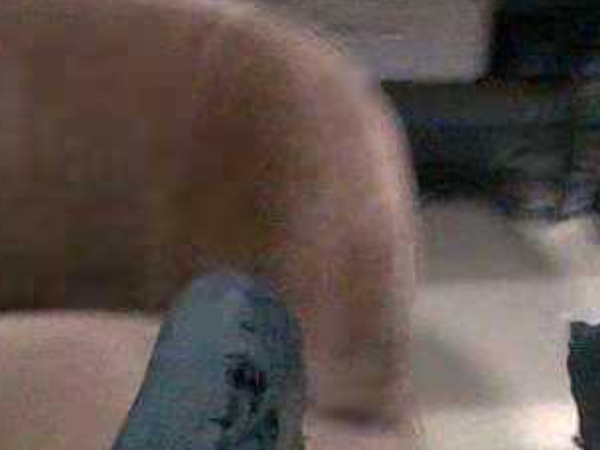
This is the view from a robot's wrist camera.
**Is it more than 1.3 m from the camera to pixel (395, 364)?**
Nope

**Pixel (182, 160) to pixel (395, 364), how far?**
0.329 m

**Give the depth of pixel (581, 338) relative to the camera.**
0.096 m

